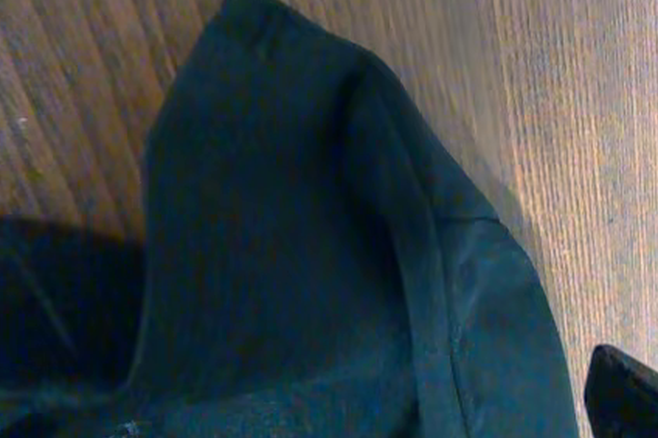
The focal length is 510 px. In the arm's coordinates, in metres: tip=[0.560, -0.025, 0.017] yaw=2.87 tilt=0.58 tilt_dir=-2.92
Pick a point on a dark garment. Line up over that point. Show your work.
Dark garment: pixel (325, 337)
Spot straight below the gripper: (326, 331)
Gap right in the image: about -0.001 m
Gap up in the image: about -0.001 m
Image right, in the arm's axes = (cos(yaw), sin(yaw)) = (cos(2.87), sin(2.87)) = (-0.963, 0.268)
Image up, in the arm's axes = (-sin(yaw), cos(yaw)) = (-0.268, -0.963)
Move = gap right * image right + gap up * image up = -0.001 * (-0.963, 0.268) + (-0.001) * (-0.268, -0.963) = (0.001, 0.001) m
Goal = tip + move = (0.560, -0.025) + (0.001, 0.001) = (0.561, -0.024) m
Length of the move = sqrt(0.001^2 + 0.001^2) = 0.001 m
Lined up to begin with (within 0.02 m)? 0.001 < 0.02, so yes
